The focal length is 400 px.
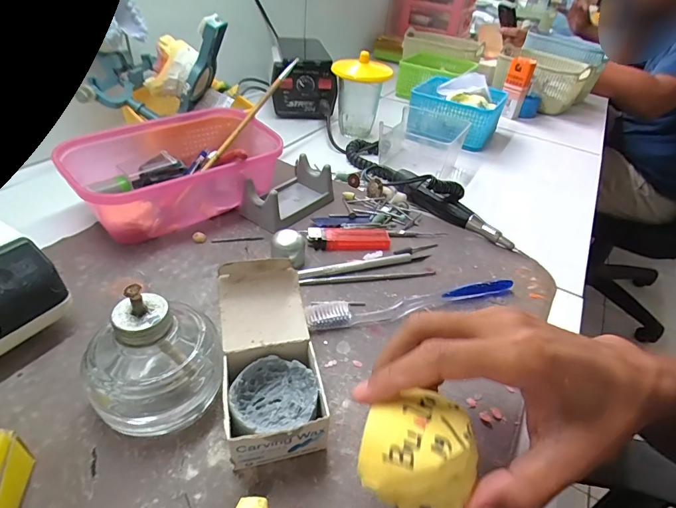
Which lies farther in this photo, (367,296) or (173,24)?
(173,24)

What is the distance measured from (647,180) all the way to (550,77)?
615 mm

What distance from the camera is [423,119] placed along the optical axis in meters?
0.565

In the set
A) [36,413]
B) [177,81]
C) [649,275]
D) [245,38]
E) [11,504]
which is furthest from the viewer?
[649,275]

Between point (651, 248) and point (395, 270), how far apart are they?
117.8 centimetres

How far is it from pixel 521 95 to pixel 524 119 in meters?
0.043

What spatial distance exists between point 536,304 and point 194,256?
0.999ft

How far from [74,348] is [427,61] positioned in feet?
2.715

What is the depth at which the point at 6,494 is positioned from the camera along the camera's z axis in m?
0.199

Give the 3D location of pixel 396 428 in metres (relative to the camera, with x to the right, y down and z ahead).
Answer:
(0.027, 0.080, 0.181)

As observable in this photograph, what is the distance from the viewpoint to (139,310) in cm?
21.1

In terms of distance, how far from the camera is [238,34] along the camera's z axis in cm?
72.6

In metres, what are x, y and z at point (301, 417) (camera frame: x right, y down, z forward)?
(-0.021, 0.092, 0.223)

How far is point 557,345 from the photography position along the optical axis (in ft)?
0.631

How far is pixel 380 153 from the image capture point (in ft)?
1.753

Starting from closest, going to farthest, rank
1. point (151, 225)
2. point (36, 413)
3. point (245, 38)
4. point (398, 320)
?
point (36, 413)
point (398, 320)
point (151, 225)
point (245, 38)

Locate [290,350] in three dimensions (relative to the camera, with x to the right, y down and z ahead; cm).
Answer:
(-3.0, 6.0, 24.8)

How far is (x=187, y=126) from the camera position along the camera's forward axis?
438 mm

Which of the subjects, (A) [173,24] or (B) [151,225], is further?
(A) [173,24]

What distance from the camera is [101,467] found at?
215mm

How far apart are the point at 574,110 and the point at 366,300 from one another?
738mm

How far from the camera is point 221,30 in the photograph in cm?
42.5

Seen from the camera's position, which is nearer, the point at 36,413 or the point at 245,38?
the point at 36,413
